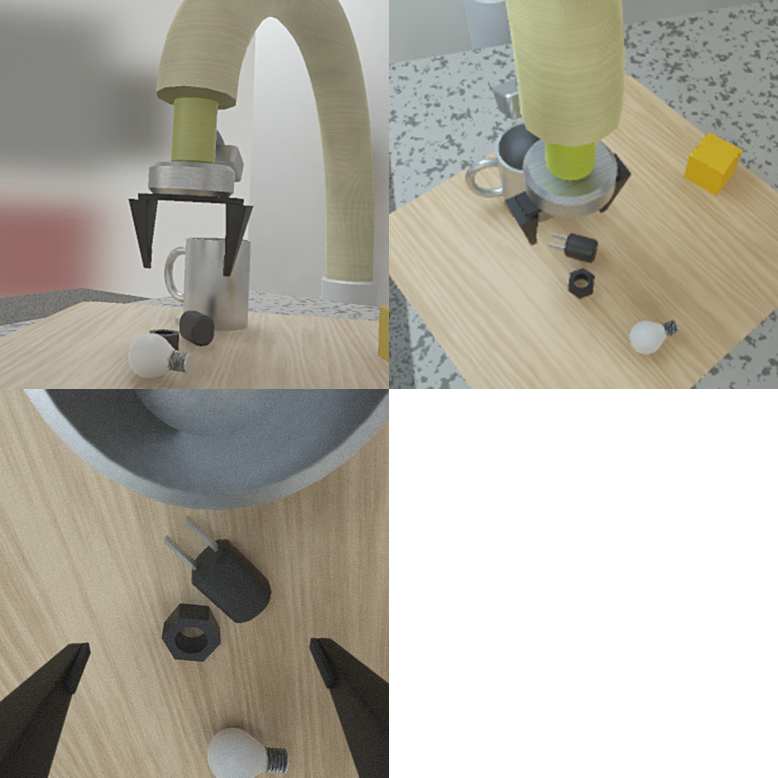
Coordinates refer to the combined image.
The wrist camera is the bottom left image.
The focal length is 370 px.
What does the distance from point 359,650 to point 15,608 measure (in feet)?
0.60

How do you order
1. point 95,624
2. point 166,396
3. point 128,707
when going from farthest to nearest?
1. point 128,707
2. point 95,624
3. point 166,396

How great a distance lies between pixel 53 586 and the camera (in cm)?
18.4

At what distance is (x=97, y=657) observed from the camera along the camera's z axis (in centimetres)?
20.6

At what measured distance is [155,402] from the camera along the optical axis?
14.0 cm

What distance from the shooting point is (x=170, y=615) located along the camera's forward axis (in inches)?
7.46

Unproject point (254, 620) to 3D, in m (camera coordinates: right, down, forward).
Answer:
(0.032, 0.020, 0.192)

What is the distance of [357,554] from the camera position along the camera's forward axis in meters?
0.17

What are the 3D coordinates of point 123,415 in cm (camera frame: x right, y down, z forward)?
(-1.9, -4.6, 10.0)

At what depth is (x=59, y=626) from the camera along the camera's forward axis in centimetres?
19.6

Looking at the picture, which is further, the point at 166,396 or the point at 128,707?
the point at 128,707

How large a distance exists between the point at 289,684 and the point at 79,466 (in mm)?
160

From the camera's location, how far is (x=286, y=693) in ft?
0.71

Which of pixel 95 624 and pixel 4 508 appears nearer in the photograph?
pixel 4 508

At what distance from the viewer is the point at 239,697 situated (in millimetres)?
218

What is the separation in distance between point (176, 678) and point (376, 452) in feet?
0.50

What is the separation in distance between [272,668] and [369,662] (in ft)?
0.18
